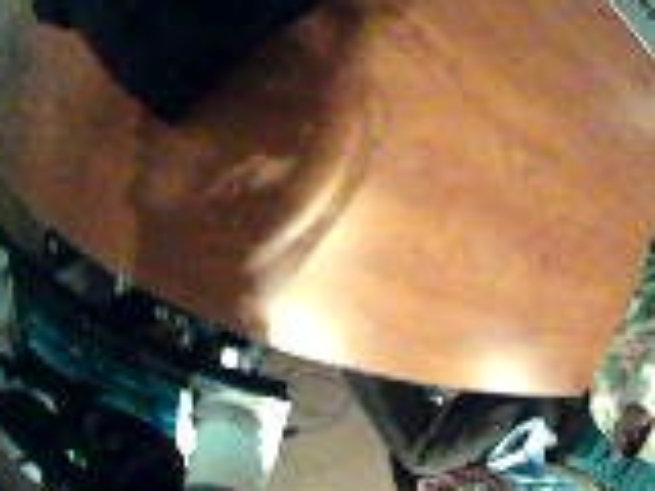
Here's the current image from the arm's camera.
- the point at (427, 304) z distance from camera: 13 in
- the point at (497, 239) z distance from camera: 12 in
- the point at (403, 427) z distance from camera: 29 in
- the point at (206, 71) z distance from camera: 10 in
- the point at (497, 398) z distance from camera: 27 in
